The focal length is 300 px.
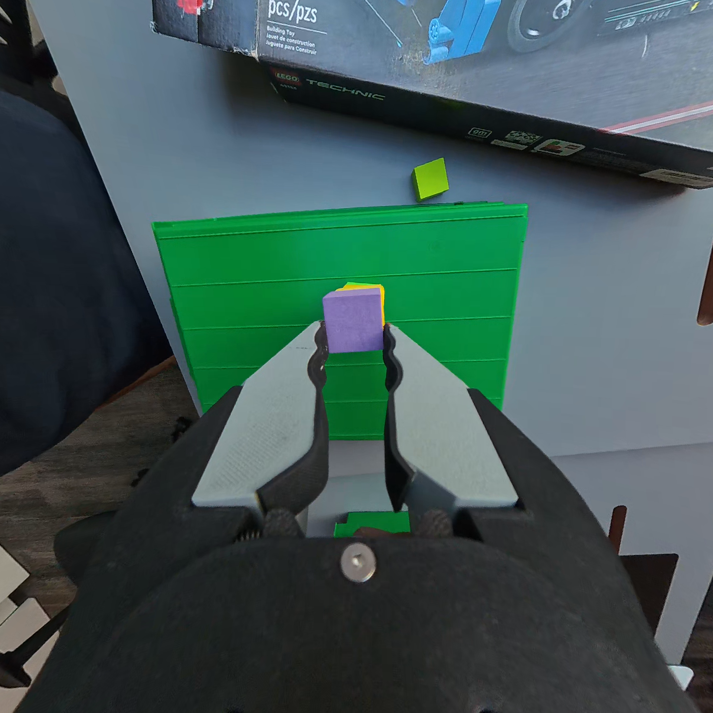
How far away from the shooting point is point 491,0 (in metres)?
0.187

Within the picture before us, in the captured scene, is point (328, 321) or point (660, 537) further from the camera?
point (660, 537)

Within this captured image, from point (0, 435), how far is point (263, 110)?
36.4cm

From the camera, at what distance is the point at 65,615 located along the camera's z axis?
101.6cm

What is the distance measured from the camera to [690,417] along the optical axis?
35.2cm

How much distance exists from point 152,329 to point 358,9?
36.1cm

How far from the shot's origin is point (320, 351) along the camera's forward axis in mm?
114

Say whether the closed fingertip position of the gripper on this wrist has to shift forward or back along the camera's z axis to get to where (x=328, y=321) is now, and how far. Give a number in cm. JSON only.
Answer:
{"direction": "back", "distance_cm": 1.9}

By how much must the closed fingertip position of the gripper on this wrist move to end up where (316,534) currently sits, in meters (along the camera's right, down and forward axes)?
(-0.074, 0.345, 0.402)

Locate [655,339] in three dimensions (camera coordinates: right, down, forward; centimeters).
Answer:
(32.3, -1.8, 32.4)

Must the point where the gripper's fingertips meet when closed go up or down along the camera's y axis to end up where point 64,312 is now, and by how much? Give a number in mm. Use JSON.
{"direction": "up", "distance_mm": 27}

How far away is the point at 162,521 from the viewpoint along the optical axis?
0.059 meters

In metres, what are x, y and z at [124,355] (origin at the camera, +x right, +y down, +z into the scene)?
(-0.264, -0.001, 0.341)

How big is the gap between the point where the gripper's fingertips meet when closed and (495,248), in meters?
0.128

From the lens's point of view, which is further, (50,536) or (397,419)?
(50,536)

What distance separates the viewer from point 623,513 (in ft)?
1.581

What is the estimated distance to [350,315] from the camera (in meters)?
0.133

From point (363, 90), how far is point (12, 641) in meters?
3.093

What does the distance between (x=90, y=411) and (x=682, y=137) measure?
565mm

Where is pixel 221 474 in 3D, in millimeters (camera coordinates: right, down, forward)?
(-31, 27, 68)

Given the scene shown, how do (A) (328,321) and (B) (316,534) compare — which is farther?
(B) (316,534)

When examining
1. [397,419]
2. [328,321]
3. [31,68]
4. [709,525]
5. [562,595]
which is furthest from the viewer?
[31,68]

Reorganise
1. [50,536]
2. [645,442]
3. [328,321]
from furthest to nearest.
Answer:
[50,536]
[645,442]
[328,321]

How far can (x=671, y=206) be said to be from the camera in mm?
279

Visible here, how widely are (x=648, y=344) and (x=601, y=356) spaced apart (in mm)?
47

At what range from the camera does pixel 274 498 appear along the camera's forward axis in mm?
64

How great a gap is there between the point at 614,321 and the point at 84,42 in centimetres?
57.0
